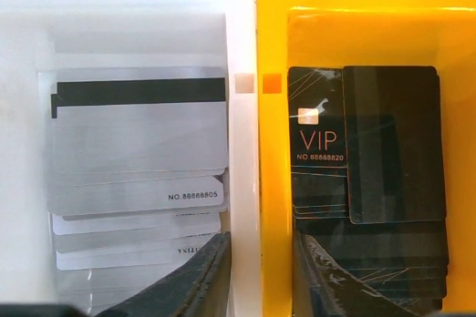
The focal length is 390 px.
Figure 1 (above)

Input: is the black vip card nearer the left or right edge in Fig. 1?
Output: right
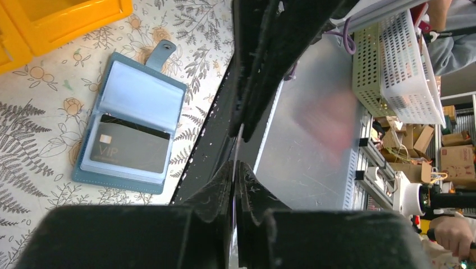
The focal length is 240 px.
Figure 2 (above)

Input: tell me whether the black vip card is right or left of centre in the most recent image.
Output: left
